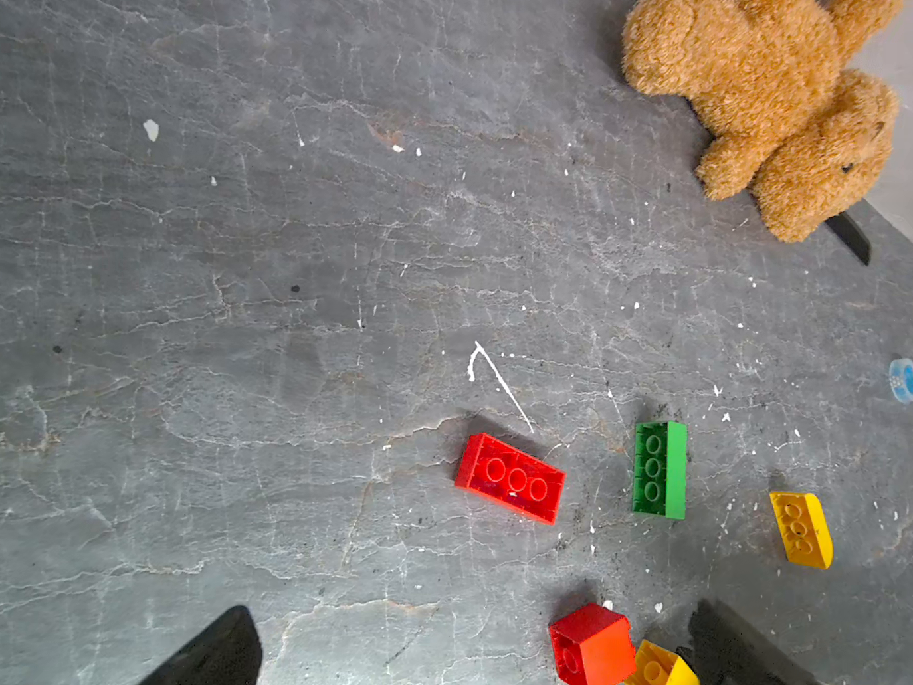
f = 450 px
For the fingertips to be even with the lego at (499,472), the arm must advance 15.1 centimetres.
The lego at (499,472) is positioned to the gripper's right.
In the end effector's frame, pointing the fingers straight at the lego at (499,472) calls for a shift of 1.3 centimetres right and 7.6 centimetres down.
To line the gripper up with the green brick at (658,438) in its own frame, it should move 13.4 centimetres right and 9.5 centimetres down.
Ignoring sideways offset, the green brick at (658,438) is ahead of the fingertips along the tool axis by 21.2 centimetres.
